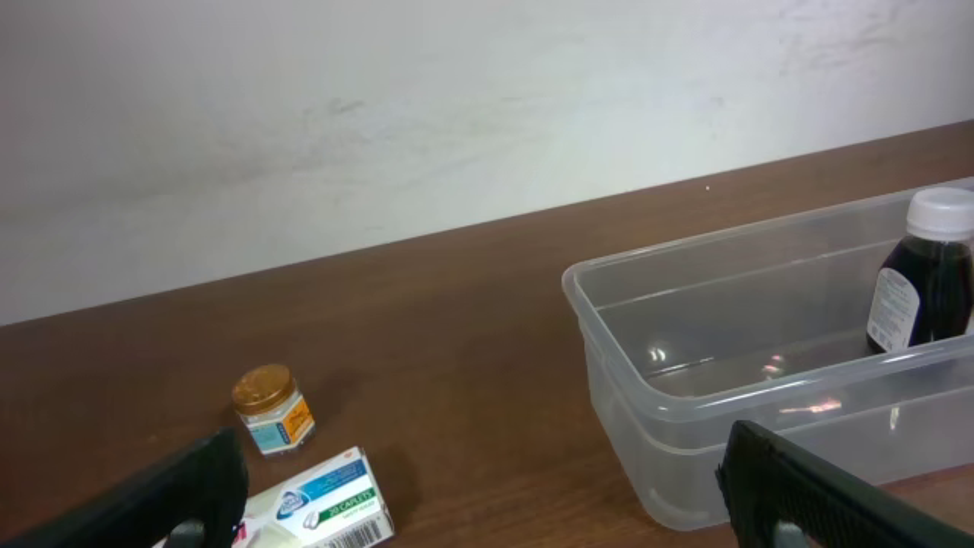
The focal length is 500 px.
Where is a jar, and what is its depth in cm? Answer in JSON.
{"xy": [268, 401], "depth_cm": 31.3}
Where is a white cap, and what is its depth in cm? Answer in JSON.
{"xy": [941, 206], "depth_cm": 26.8}
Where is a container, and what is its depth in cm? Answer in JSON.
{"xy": [722, 312], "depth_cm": 33.4}
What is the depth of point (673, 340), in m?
0.338
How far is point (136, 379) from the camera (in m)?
0.438
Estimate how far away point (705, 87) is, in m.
0.604
